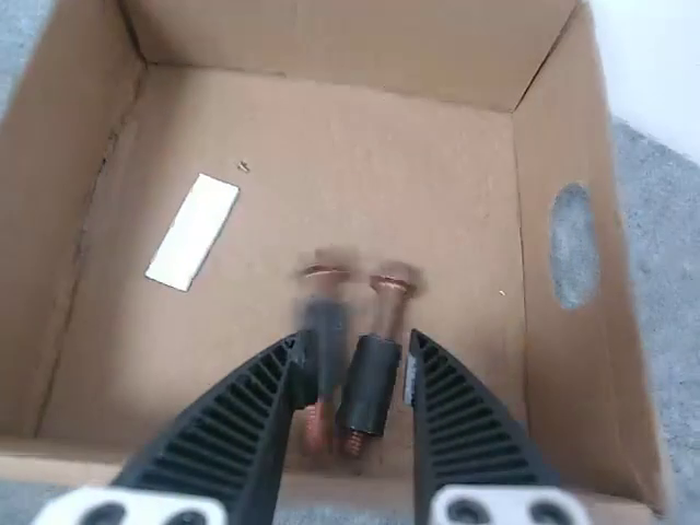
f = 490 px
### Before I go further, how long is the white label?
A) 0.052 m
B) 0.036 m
A)

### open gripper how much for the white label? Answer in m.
0.021 m

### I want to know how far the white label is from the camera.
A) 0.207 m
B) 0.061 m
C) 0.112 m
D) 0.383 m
A)

